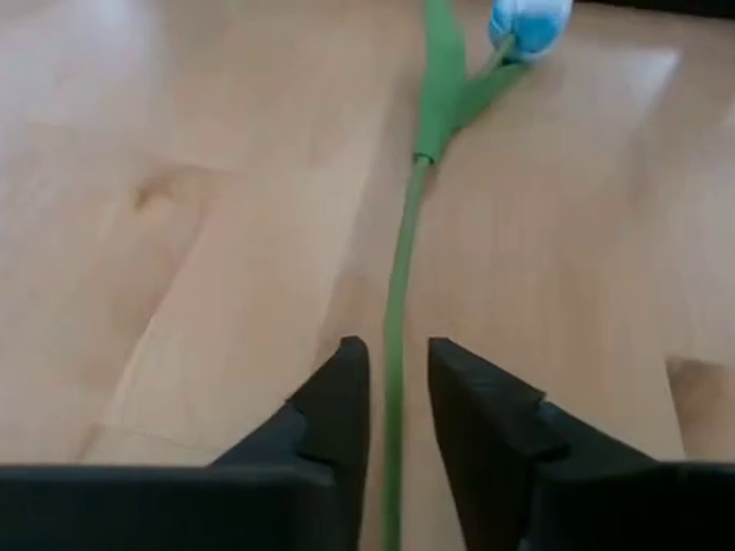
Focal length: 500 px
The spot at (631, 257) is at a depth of 15.4 centimeters.
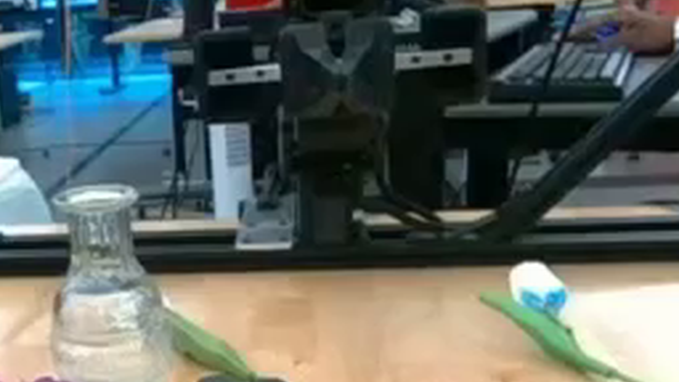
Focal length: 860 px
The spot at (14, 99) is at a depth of 491.9 centimeters.
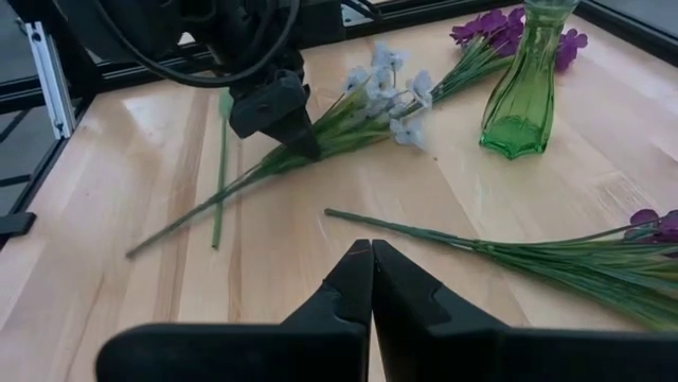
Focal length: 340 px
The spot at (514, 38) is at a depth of 40.5 centimeters.
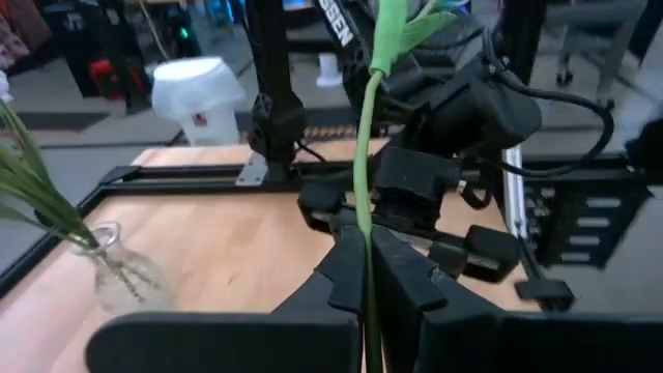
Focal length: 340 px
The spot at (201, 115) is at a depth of 220.6 centimeters.
